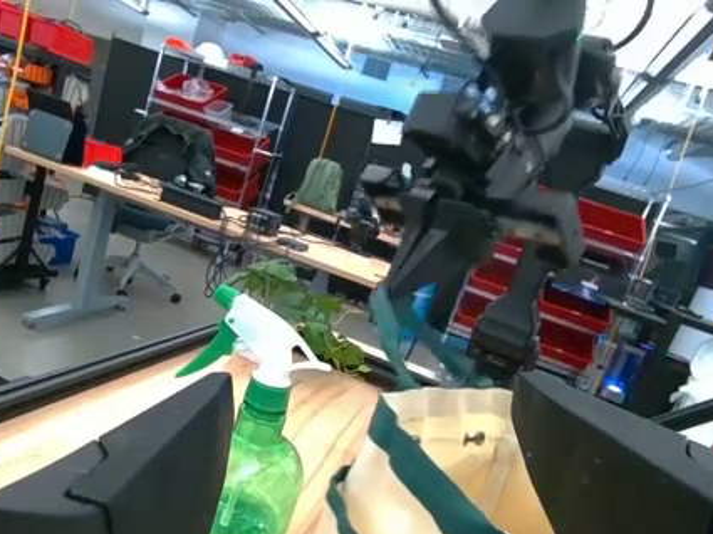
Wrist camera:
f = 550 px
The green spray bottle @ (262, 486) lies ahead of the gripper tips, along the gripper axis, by 20.8cm.
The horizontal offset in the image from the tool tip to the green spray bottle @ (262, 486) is 5.6cm left.
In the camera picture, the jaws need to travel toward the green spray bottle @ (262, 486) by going down.
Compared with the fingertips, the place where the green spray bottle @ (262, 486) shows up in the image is lower.
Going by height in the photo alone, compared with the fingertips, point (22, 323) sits higher.
